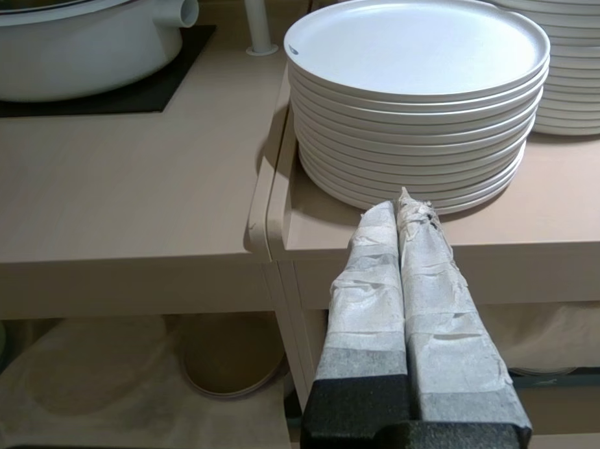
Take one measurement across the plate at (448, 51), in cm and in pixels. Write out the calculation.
Physical span ~ 22.9 cm
Opposite edges: (286, 51), (549, 51)
Span in pixels = 549 - 286 = 263 px
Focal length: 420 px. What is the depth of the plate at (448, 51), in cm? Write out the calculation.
Depth = focal length * physical span / span in pixels = 420 * 22.9 / 263 = 36.6 cm
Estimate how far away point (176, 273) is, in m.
0.381
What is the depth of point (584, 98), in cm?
44.3
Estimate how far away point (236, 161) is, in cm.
46.6
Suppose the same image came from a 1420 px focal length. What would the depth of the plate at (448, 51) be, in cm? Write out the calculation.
Depth = focal length * physical span / span in pixels = 1420 * 22.9 / 263 = 123.6 cm
